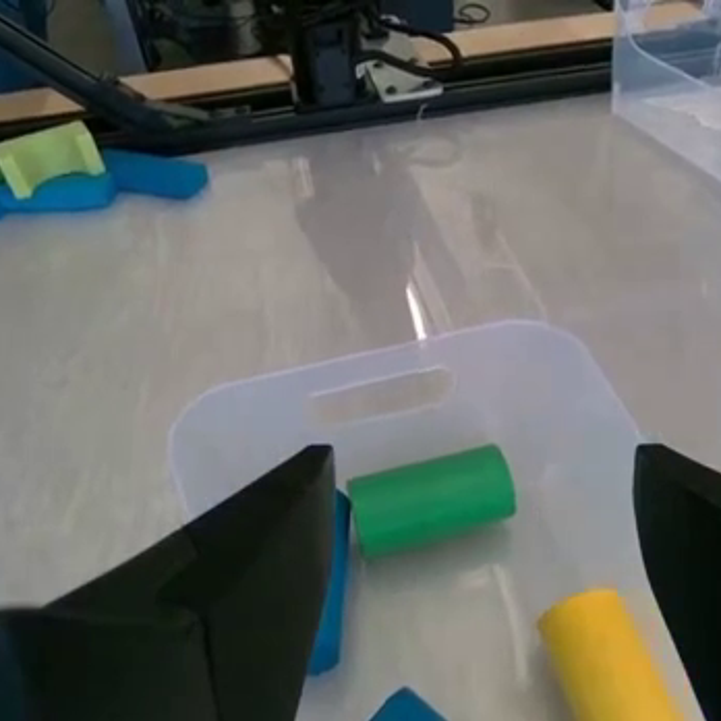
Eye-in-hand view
What is the lateral distance, with direction, from the gripper tips to the yellow block at pixel 610,676 in inches?
Should be 1.8 inches right.
Robot self-check: advance 1.1 inches in gripper direction; still short of the yellow block at pixel 610,676? Reply YES or NO.
YES
